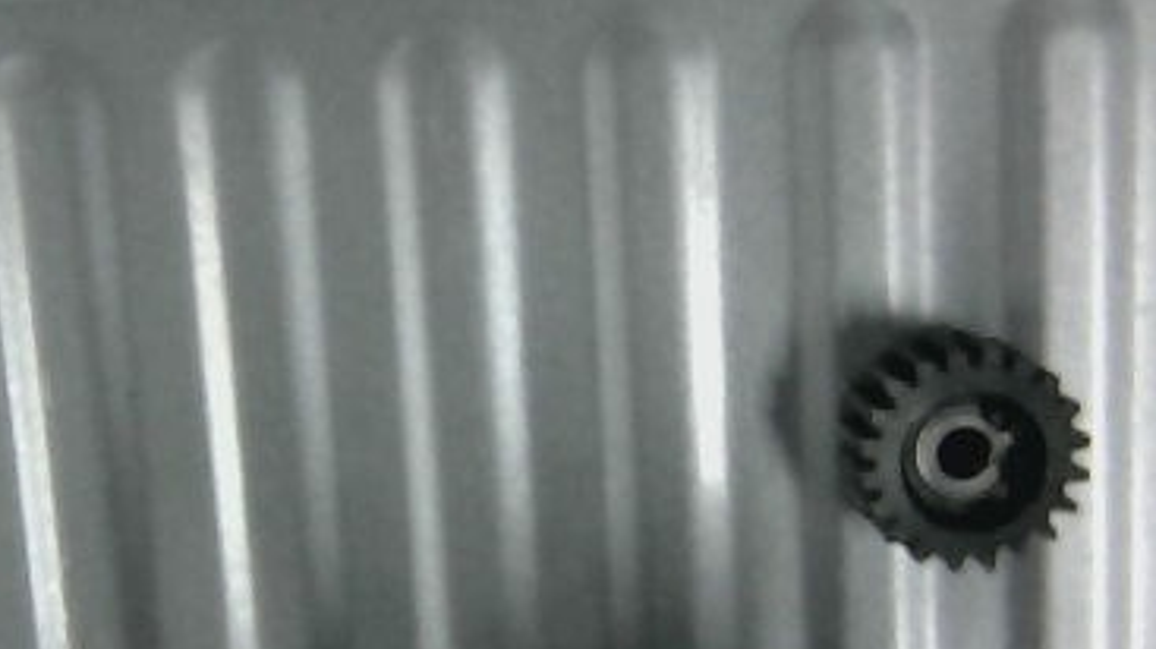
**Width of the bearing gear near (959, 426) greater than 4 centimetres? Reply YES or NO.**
NO

